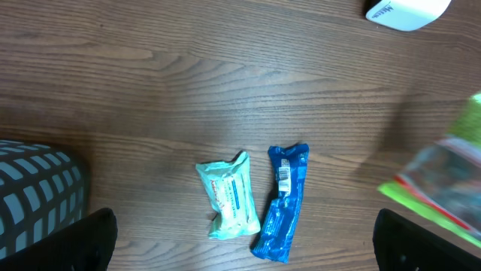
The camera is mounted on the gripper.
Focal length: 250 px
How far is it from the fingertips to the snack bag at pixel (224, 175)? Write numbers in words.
twenty-five centimetres
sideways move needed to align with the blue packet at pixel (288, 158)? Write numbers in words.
right: seven centimetres
